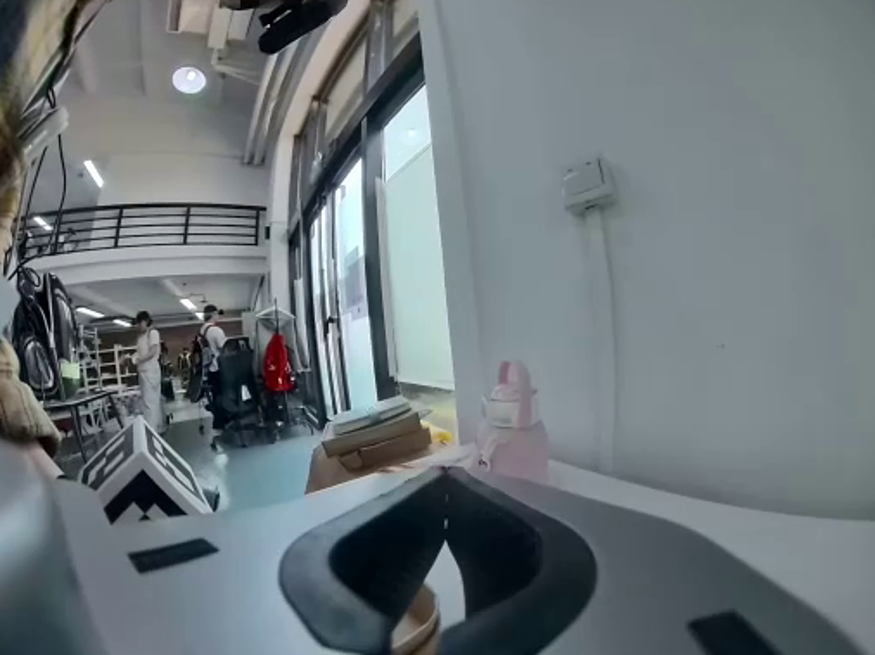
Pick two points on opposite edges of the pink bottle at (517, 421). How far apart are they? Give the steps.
True size ≈ 8.1 cm
Opposite edges: (482, 420), (541, 423)
Size in the image = sqrt((541 - 482)^2 + (423 - 420)^2) = 59 px
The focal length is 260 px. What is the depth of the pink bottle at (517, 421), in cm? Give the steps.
Distance = focal length * true size / size in the image = 260 * 8.1 / 59 = 35.7 cm
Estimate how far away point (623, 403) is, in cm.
39.2
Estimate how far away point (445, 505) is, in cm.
9.8
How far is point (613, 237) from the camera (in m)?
0.387
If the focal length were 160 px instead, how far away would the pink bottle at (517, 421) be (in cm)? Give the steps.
Distance = focal length * true size / size in the image = 160 * 8.1 / 59 = 22.0 cm
